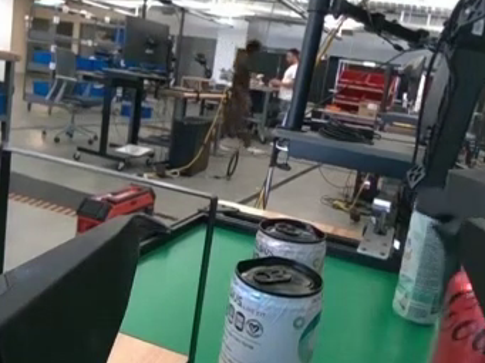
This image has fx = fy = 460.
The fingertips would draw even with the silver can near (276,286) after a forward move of 12.6 centimetres.
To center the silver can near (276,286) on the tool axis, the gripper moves 0.1 centimetres to the left and 10.4 centimetres down.
